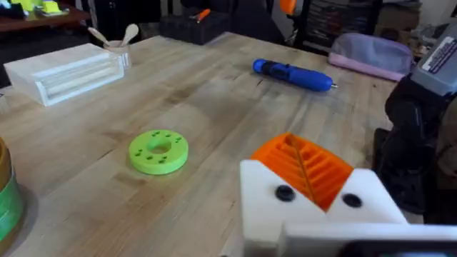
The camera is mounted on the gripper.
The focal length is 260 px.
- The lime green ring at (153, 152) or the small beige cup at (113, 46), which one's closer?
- Closer: the lime green ring
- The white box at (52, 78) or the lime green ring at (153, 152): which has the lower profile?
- The lime green ring is less tall.
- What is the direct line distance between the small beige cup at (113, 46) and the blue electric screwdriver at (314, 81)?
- It's about 490 mm.
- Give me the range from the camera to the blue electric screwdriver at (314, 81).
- Its depth is about 635 mm.
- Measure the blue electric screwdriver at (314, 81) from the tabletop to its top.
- Its top is 36 mm up.
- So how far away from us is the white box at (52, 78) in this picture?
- It's about 501 mm away.
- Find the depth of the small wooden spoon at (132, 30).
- Estimated at 622 mm.
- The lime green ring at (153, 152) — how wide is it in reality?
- Something like 87 mm.
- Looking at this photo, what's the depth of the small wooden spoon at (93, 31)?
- Maybe 580 mm.
